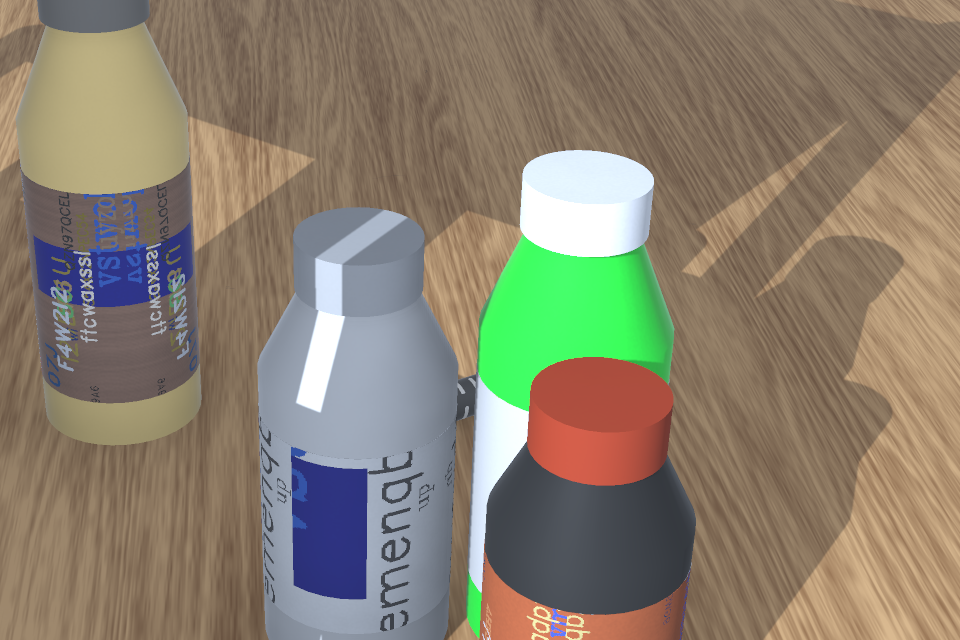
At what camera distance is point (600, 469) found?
335mm

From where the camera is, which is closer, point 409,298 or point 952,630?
point 409,298

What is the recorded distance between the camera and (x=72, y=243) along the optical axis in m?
0.463

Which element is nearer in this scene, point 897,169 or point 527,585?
point 527,585

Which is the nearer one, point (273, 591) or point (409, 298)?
point (409, 298)

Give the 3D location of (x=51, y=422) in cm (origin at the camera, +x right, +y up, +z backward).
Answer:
(-13.1, -3.1, -50.4)

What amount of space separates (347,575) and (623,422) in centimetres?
9.4

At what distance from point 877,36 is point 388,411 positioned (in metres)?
0.556

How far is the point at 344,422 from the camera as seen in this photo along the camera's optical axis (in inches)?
14.66

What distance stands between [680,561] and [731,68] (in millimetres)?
492

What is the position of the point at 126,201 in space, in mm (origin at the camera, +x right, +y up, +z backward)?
(-99, 33, -459)

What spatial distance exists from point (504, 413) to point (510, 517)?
0.144ft

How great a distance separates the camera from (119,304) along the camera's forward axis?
473 mm

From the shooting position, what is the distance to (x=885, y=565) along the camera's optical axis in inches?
18.10

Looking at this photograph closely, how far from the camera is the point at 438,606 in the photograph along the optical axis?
1.359 feet

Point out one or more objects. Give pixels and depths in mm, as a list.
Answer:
- bottle [357, 439]: 374 mm

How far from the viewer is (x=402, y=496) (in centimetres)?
38.6

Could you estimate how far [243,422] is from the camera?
0.510m
